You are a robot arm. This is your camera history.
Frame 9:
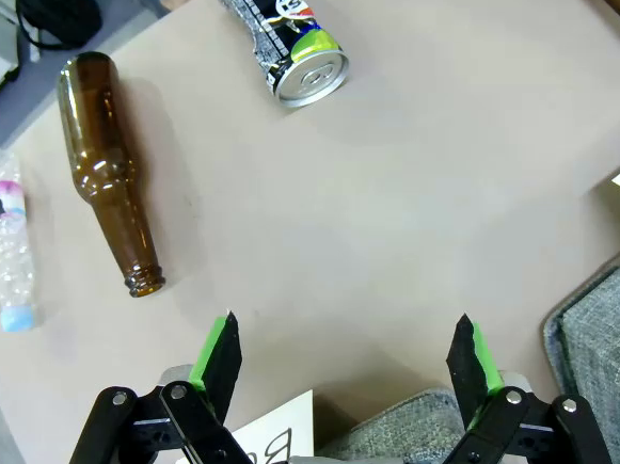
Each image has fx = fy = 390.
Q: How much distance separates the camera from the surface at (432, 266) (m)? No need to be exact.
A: 0.23 m.
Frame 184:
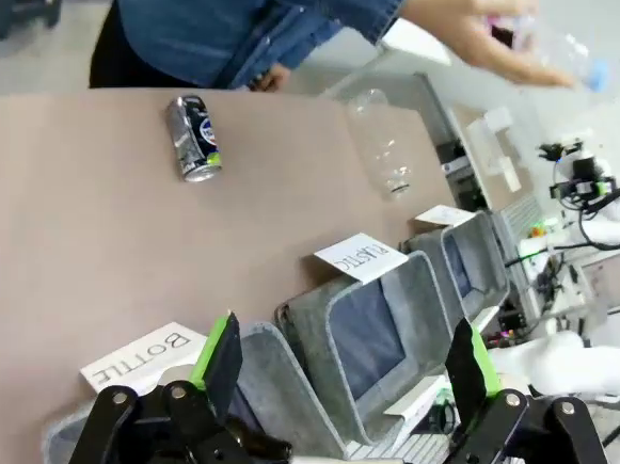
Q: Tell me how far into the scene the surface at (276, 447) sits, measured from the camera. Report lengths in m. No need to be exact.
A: 0.42 m.
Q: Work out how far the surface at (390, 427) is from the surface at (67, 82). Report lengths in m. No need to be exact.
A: 1.50 m.
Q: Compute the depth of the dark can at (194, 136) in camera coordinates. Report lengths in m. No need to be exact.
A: 0.48 m.
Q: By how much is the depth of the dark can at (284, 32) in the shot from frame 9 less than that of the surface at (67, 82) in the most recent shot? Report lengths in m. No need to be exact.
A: 0.97 m.
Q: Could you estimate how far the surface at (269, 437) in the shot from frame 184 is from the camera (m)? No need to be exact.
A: 0.43 m.
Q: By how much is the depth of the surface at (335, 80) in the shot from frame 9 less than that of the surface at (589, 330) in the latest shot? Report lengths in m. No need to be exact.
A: 1.67 m.
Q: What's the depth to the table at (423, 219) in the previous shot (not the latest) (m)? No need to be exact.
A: 0.24 m.
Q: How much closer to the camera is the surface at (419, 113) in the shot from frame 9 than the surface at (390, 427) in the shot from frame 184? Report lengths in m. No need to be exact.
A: 0.26 m.
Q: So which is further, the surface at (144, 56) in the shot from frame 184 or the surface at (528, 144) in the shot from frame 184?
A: The surface at (528, 144) in the shot from frame 184.
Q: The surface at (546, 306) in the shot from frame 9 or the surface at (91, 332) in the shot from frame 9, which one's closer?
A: The surface at (546, 306) in the shot from frame 9.
